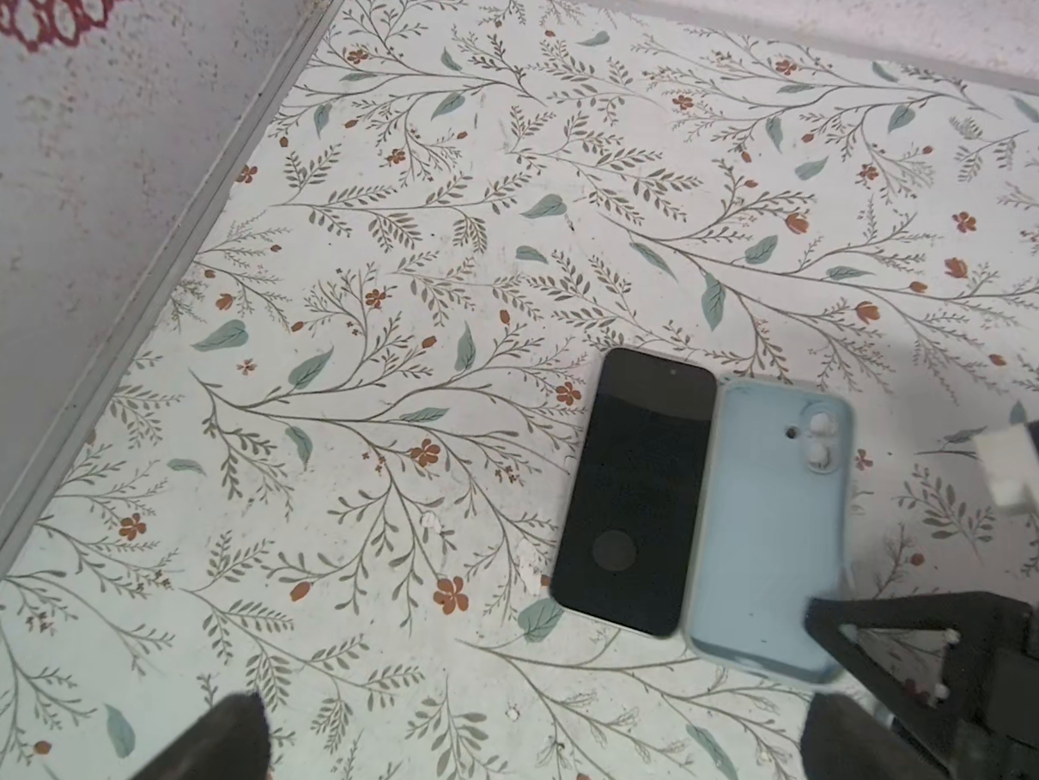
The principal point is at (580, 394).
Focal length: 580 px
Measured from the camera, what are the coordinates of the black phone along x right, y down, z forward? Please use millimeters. (49, 50, 319)
